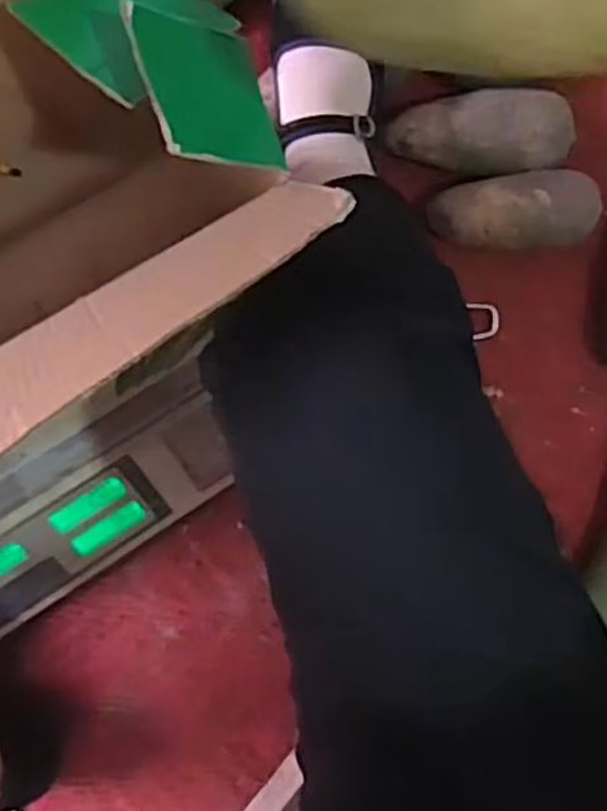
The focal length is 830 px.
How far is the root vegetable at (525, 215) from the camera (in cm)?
73.5
